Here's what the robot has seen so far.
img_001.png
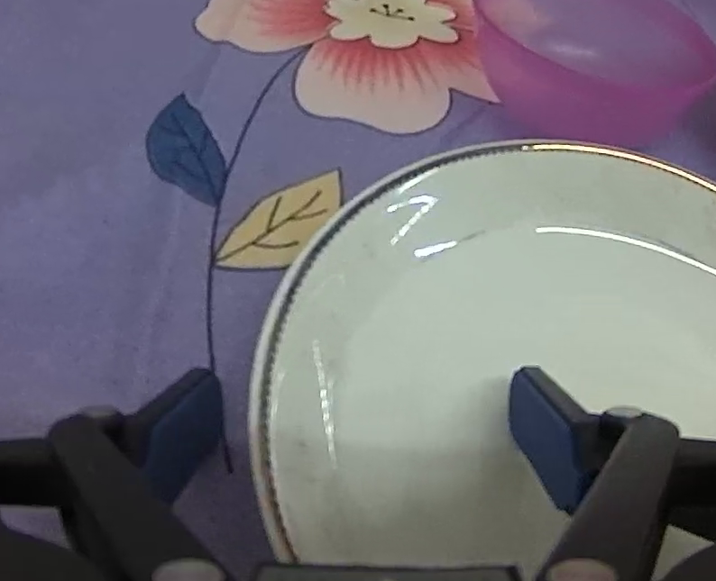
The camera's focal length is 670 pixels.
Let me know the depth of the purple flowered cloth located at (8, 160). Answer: around 0.213 meters
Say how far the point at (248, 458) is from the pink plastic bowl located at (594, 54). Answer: around 0.228 meters
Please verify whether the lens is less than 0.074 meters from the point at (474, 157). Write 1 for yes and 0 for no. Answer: 0
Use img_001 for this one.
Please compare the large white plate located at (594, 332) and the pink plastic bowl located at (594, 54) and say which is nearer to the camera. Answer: the large white plate
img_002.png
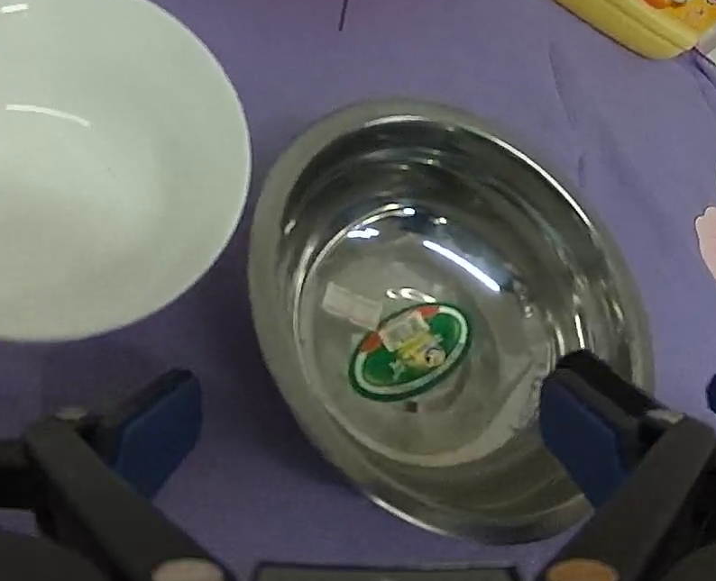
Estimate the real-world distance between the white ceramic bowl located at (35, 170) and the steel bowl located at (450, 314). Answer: around 0.152 meters
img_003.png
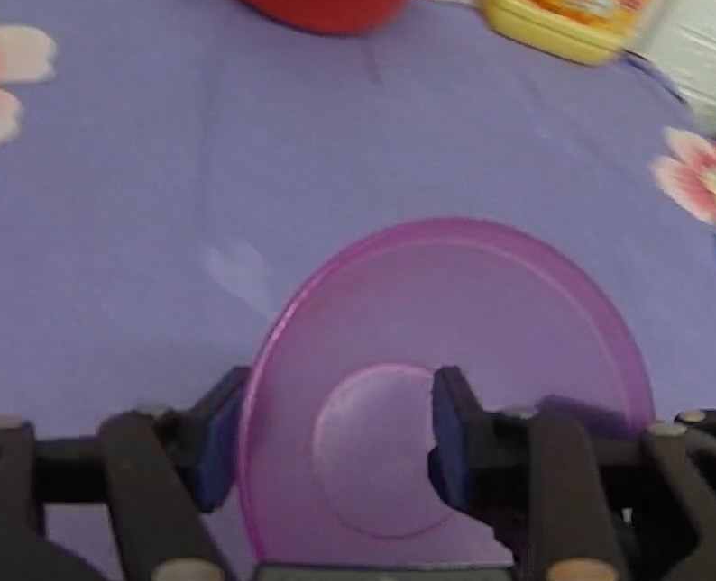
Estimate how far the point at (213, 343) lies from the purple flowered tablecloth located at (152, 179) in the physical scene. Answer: around 0.096 meters
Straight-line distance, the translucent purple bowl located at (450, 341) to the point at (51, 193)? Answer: around 0.210 meters
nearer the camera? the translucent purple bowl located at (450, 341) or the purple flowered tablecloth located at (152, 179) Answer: the translucent purple bowl
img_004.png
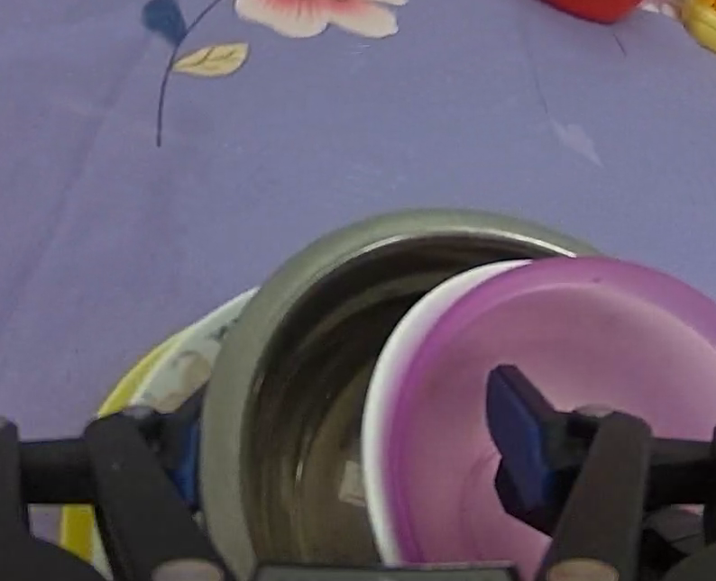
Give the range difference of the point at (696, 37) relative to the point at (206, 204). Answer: around 0.365 meters
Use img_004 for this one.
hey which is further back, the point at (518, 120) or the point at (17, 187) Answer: the point at (518, 120)
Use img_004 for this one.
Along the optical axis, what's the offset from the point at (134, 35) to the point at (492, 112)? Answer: around 0.052 meters
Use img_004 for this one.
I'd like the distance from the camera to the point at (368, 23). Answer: around 0.421 meters
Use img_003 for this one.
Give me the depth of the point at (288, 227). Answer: around 0.326 meters
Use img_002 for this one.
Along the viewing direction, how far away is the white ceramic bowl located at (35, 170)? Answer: around 0.183 meters
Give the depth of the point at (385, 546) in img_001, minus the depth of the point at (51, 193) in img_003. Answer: -0.151 meters
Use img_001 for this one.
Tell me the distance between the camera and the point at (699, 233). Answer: around 0.182 meters
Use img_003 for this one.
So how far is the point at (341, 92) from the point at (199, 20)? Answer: around 0.111 meters
